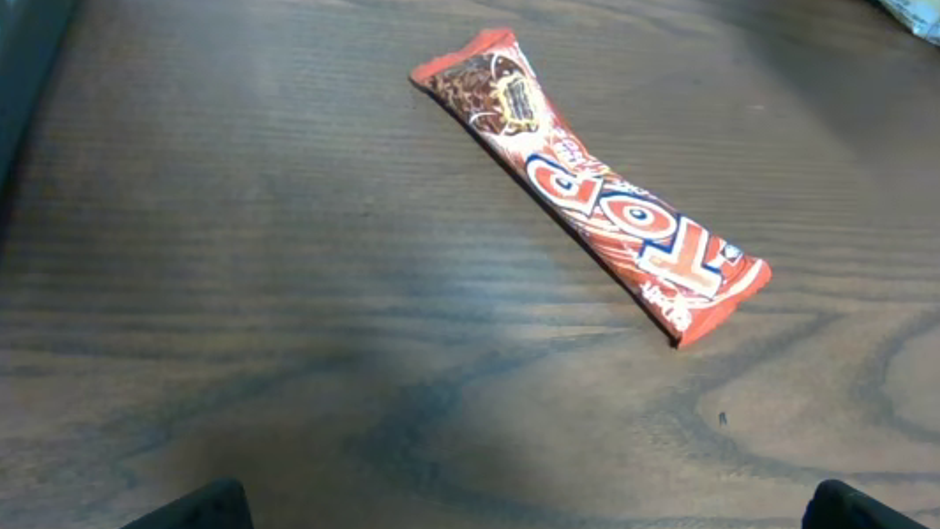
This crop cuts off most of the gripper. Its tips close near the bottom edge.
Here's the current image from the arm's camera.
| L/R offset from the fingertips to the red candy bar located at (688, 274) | 6.7 centimetres right. |
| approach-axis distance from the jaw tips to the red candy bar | 14.3 centimetres. |
